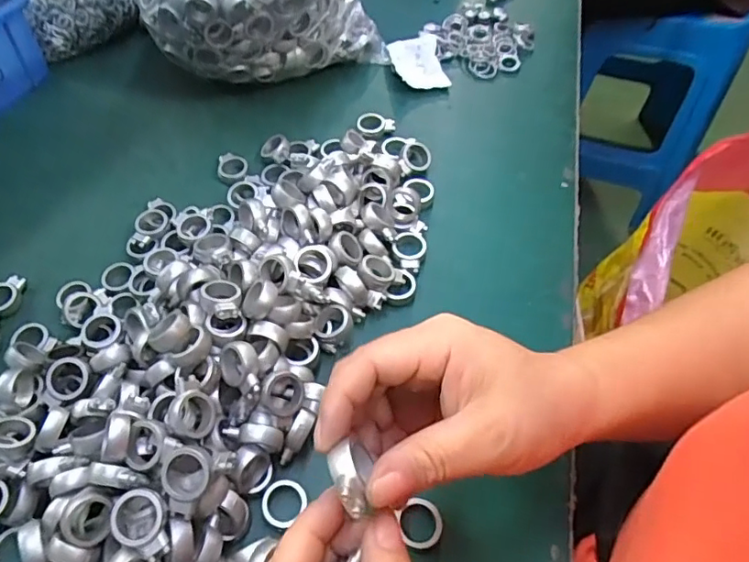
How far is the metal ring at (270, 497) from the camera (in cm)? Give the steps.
Opposite edges: (284, 479), (284, 530)
Actual size ~ 2.9 cm
Size in the image = 530 - 479 = 51 px
Focal length ~ 550 px
Depth = focal length * actual size / size in the image = 550 * 2.9 / 51 = 31.3 cm
